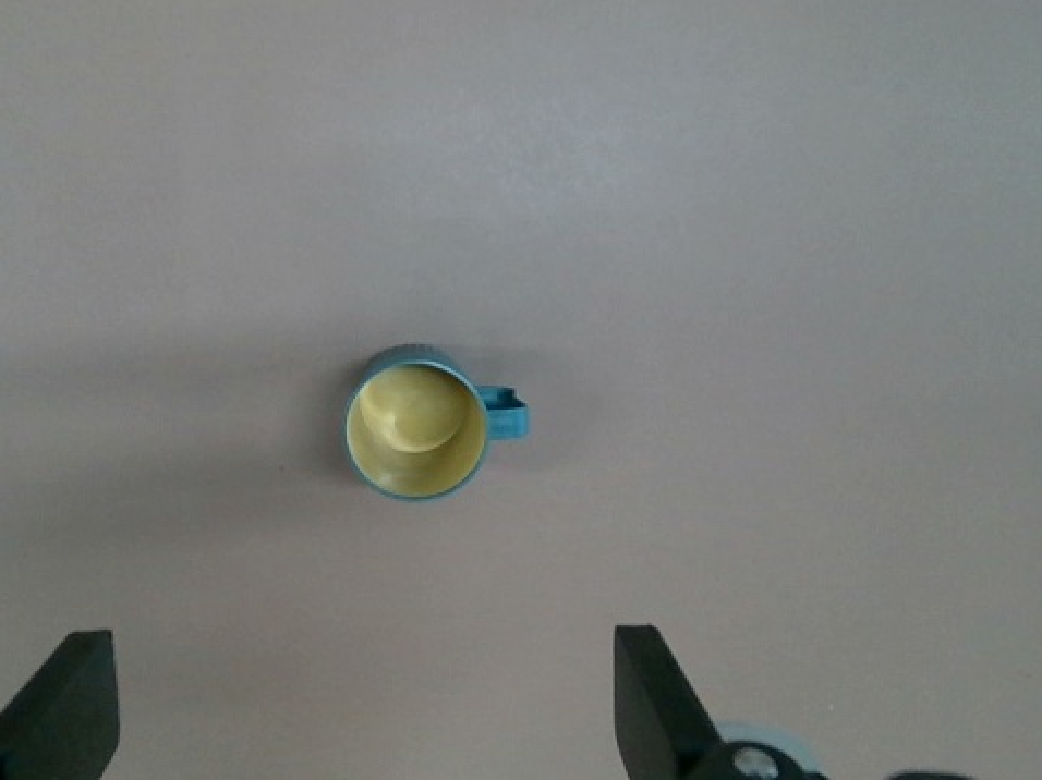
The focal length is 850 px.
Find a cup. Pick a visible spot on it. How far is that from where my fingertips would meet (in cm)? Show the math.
Where the fingertips would meet: at (366, 639), depth: about 16.4 cm
Cup: at (419, 421), depth: about 56.4 cm
Ahead = object depth - fingertip depth = 56.4 - 16.4 = 40.0 cm
Right of the fingertips: about 0.9 cm
Down from the fingertips: about 0.0 cm
Distance = sqrt(ahead^2 + right^2 + down^2) = sqrt(40.0^2 + 0.9^2 + 0.0^2) = 40.0 cm
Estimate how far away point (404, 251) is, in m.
0.56
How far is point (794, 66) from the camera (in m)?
0.55
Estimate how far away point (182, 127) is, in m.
0.54
